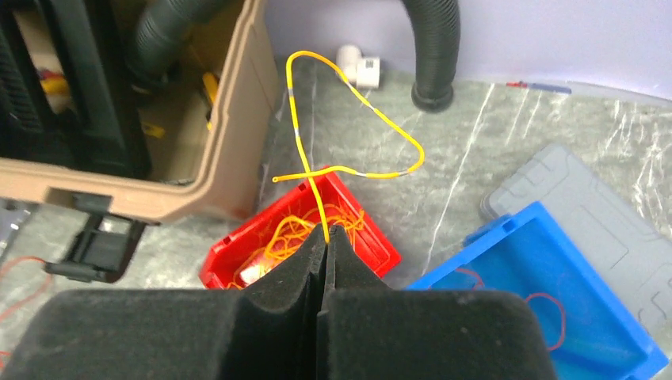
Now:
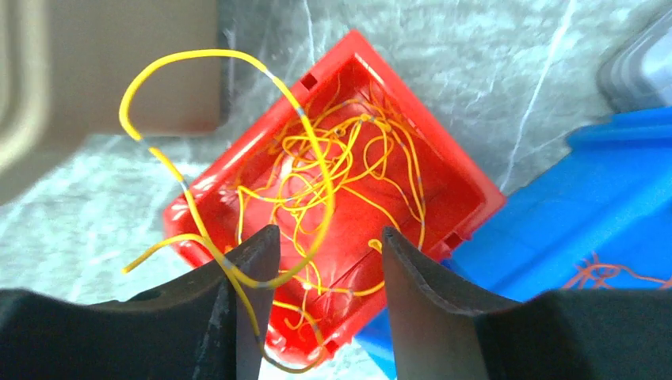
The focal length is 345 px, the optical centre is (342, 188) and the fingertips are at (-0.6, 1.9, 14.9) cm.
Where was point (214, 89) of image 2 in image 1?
[252, 195]
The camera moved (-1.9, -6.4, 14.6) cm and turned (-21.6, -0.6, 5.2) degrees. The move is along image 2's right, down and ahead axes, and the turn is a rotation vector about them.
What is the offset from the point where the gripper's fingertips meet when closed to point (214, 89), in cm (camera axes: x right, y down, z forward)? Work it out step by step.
Same point in image 1: (252, 195)
Lens distortion: small, but the shift is too small to rely on once the turn is undone
Depth ≈ 22.7 cm
Right of the camera = (x − centre x) × depth ÷ focal length = (214 − 342) × 22.7 ÷ 345 = -8.4 cm
Down from the camera = (y − centre y) × depth ÷ focal length = (89 − 188) × 22.7 ÷ 345 = -6.5 cm
From the fingertips = (right, down, depth) − fingertips = (-8.4, -6.5, 22.7) − (-0.6, 1.9, 14.9) = (-7.8, -8.4, 7.8) cm
If I closed now, would that point be between the fingertips? no
